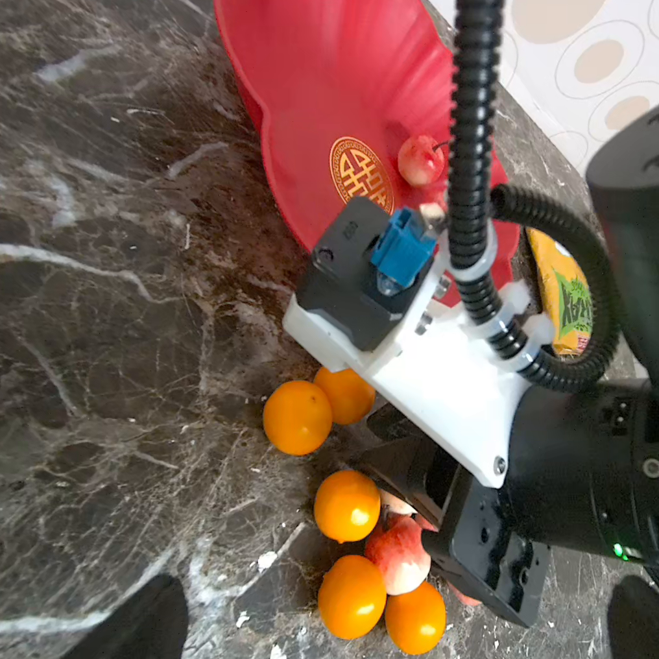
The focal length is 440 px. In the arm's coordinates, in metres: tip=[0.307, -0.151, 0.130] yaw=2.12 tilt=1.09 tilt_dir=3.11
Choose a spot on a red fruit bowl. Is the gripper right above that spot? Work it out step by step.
Red fruit bowl: at (343, 62)
Where the gripper would land: (174, 569)
Gap right in the picture ≈ 0.055 m
Gap up in the picture ≈ 0.301 m
Picture right, in the arm's axes = (cos(yaw), sin(yaw)) = (cos(2.12), sin(2.12)) = (-0.522, 0.853)
Picture up, in the arm's axes = (-sin(yaw), cos(yaw)) = (-0.853, -0.522)
Move = gap right × picture right + gap up × picture up = 0.055 × (-0.522, 0.853) + 0.301 × (-0.853, -0.522) = (-0.285, -0.110) m
New position = tip + move = (0.307, -0.151) + (-0.285, -0.110) = (0.022, -0.261) m
Distance to move = √((-0.285)² + (-0.110)²) = 0.305 m
Lined up (within 0.02 m)? 0.305 ≥ 0.02, so no
